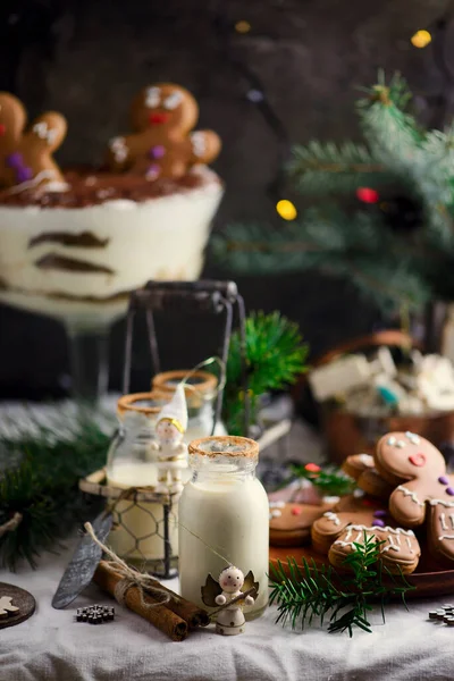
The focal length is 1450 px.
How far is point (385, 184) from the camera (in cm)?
127.5
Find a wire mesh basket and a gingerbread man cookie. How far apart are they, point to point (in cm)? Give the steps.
Wire mesh basket: pixel (140, 523), depth ≈ 92.2 cm
Gingerbread man cookie: pixel (164, 135), depth ≈ 123.3 cm
Gap across the image ≈ 29.1 cm
Depth gap = 123.3 - 92.2 = 31.1 cm
Total distance = √(gap across the image² + depth gap²) = √(29.1² + 31.1²) = 42.6 cm
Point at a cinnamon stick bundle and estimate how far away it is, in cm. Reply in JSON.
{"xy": [160, 612], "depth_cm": 84.6}
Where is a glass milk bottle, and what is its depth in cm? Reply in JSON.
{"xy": [223, 518], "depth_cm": 84.0}
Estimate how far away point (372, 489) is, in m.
0.91
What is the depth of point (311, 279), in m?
1.45
